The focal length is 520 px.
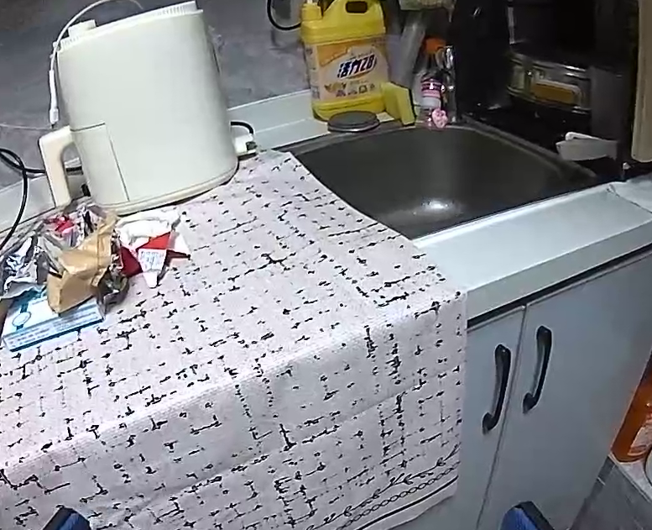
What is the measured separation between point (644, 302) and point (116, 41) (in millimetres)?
761

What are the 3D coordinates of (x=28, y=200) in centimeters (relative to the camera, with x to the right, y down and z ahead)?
(-49.1, -12.8, 76.3)

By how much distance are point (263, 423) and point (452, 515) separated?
0.436m

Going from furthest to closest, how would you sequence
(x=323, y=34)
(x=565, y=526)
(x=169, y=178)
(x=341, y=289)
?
(x=565, y=526)
(x=323, y=34)
(x=169, y=178)
(x=341, y=289)

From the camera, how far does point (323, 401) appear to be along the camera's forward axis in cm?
41.9

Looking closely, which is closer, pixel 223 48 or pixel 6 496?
pixel 6 496

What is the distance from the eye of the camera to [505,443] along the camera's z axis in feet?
2.076

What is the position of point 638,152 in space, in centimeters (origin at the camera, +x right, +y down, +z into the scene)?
(38.7, -15.7, 55.2)

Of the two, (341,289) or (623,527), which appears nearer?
(341,289)

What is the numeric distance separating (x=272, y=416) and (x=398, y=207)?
0.552 metres

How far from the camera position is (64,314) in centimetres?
44.6

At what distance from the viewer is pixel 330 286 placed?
462 mm

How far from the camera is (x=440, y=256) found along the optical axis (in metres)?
0.483

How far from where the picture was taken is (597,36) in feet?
2.584

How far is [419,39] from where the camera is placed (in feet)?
3.004

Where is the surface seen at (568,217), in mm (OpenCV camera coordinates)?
(273, -63, 540)

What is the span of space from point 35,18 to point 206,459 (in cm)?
72.0

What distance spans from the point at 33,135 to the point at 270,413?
0.658 m

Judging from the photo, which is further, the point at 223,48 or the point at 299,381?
the point at 223,48

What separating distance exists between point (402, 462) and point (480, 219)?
0.269 metres

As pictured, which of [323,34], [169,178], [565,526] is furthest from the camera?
[565,526]

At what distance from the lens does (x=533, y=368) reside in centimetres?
57.1

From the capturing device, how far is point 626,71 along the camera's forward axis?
20.55 inches
